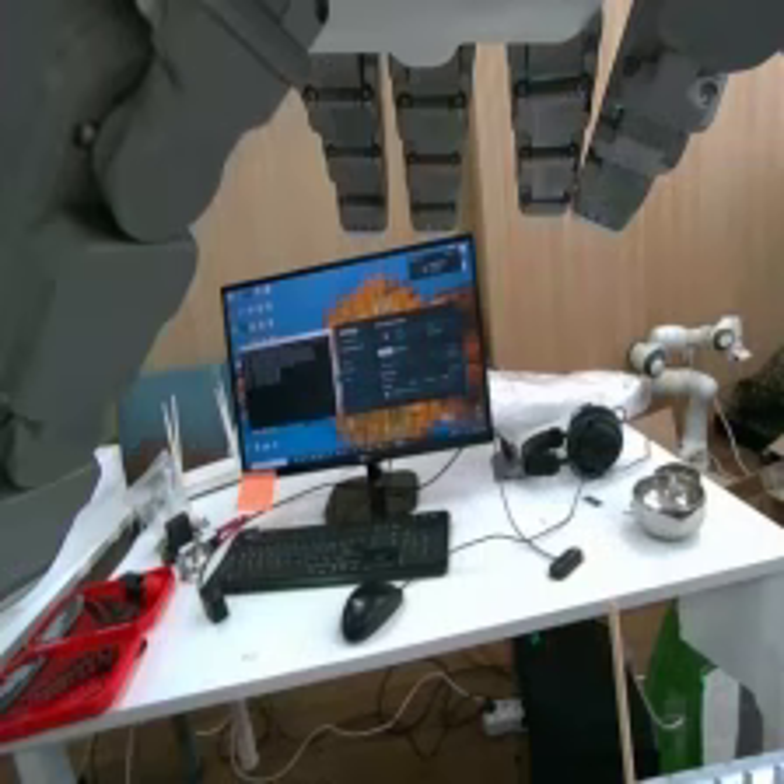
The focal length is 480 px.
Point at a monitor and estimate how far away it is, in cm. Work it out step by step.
Pixel: (369, 362)
Opposite edges: (231, 382), (481, 348)
Apparent size = √((481 − 231)² + (382 − 348)²) = 252 px
Physical size ≈ 53.6 cm
Depth = focal length × physical size / apparent size = 480 × 53.6 / 252 = 102.1 cm
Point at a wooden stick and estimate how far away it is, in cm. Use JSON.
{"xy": [617, 642], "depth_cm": 28.6}
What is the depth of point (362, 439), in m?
1.02
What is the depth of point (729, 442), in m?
2.69
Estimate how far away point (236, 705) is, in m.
1.44
